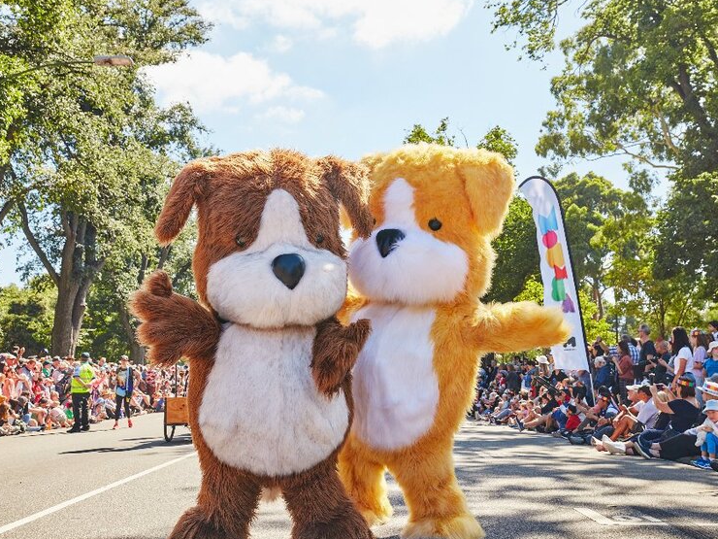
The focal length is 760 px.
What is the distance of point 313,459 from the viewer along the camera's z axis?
11.1 ft

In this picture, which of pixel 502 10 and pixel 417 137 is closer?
pixel 502 10

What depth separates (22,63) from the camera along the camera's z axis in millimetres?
17897

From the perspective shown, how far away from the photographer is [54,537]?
4.63 metres

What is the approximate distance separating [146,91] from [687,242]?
68.1ft

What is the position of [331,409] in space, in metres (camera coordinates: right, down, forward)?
(-0.12, 0.63, 3.45)

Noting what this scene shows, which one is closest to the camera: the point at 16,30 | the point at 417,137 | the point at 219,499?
the point at 219,499

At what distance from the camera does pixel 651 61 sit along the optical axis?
1914cm

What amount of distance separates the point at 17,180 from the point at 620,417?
17.7m

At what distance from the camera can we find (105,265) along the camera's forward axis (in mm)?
28922

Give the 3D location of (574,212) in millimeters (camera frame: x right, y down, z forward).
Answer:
(12240, -3245, 42981)

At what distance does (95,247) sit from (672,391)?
2120cm

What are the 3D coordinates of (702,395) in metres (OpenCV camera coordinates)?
(5.00, 1.83, 11.02)

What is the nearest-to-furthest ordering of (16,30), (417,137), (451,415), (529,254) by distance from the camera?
1. (451,415)
2. (16,30)
3. (417,137)
4. (529,254)

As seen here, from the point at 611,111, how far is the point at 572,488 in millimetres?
19984

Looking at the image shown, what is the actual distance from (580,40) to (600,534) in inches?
843

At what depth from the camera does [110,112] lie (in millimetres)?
22282

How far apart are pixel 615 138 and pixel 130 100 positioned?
52.4 ft

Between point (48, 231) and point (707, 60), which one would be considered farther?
point (48, 231)

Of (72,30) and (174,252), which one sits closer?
(72,30)

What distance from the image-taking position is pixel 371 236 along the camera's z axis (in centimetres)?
412

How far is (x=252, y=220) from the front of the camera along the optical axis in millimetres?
3501

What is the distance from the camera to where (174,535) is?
10.6 feet
